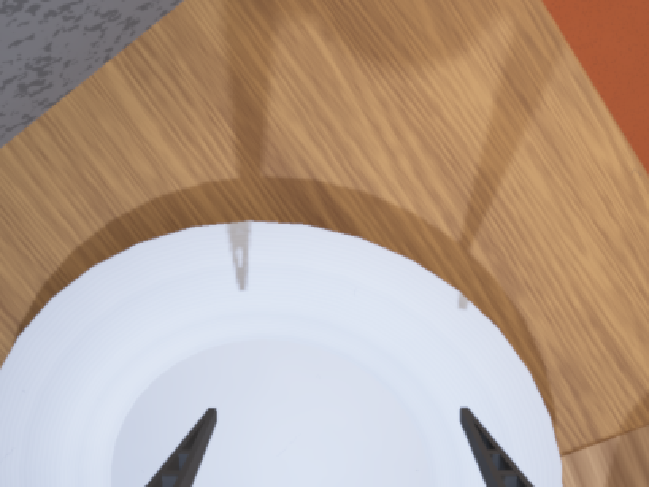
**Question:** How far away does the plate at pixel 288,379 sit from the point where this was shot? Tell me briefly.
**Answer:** Roughly 233 mm from the viewpoint.

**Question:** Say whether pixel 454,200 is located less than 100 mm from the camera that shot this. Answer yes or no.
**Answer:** no

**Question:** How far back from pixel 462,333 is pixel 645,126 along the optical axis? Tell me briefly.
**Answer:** 728 mm, approximately.

